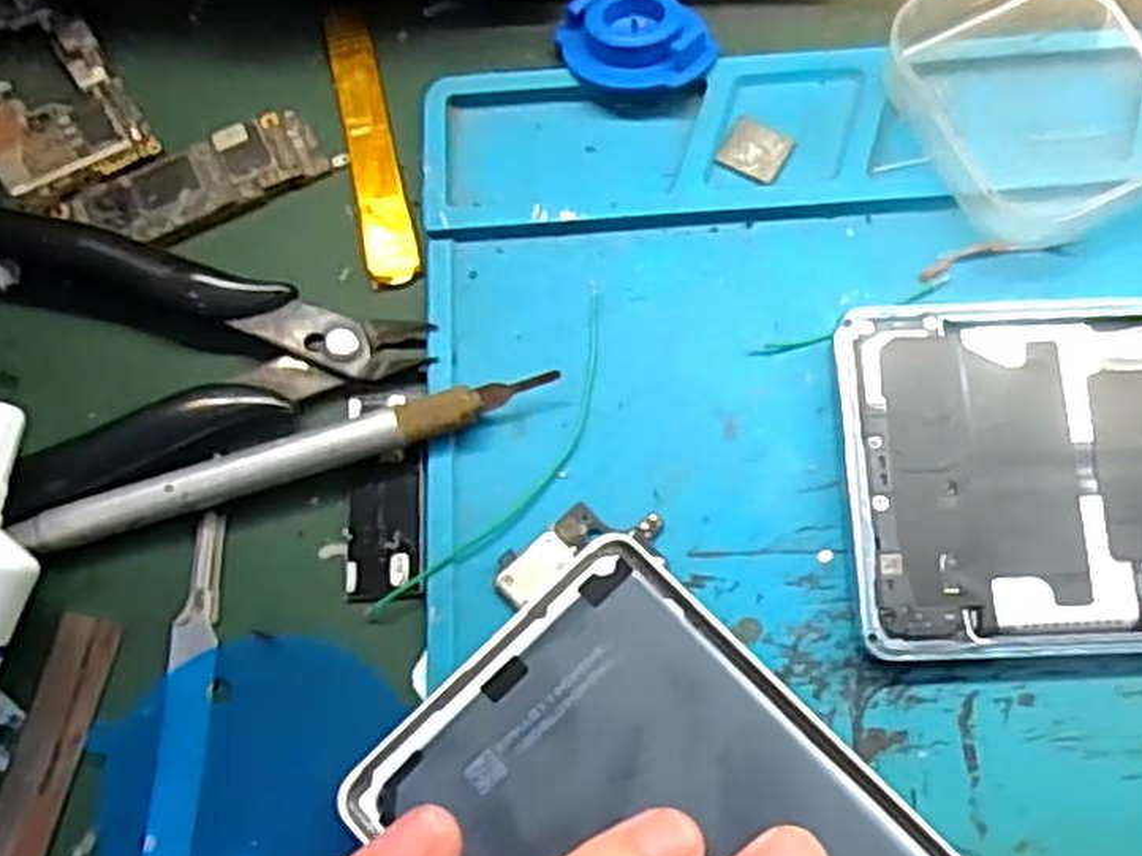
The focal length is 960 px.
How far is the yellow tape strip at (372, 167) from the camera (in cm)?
22.4
